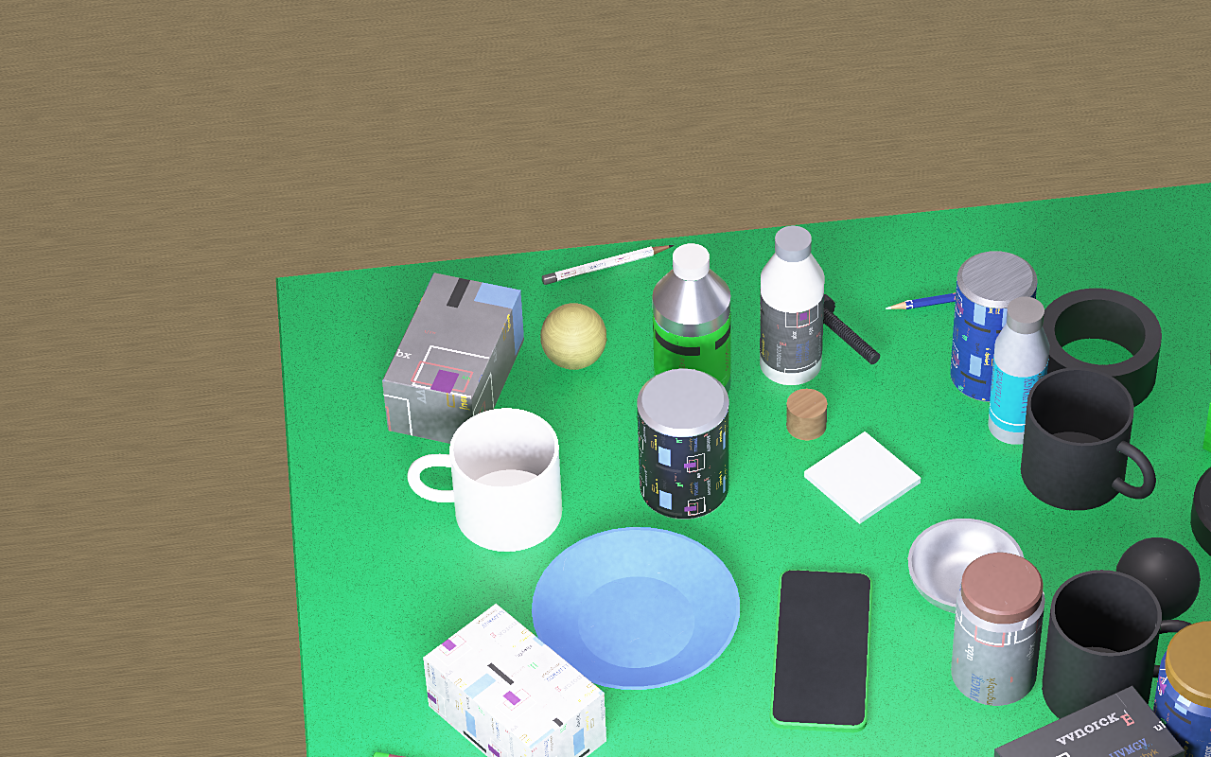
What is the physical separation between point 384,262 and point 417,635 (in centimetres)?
121.3

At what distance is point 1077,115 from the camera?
387.9 cm

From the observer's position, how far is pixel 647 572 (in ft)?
8.57

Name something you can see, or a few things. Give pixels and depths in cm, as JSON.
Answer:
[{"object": "bolt", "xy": [847, 332], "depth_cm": 277.0}]

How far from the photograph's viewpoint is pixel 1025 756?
2387 millimetres

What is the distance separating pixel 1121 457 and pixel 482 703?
571 millimetres

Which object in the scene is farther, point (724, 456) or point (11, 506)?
point (11, 506)

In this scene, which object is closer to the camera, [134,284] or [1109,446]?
[1109,446]

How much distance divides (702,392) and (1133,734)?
1.485 feet

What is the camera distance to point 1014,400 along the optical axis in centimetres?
266.5

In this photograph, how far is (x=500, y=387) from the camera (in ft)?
9.03

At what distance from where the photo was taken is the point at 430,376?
2.69 metres

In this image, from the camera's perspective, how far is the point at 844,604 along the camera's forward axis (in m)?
2.58

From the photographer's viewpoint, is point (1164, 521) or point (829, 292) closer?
point (1164, 521)

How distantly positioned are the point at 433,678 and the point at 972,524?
0.46 m

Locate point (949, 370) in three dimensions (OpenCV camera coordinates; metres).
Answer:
(0.294, -0.007, 2.763)

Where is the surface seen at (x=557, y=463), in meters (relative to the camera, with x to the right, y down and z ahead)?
(-0.039, 0.068, 2.613)

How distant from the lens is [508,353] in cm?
275.8
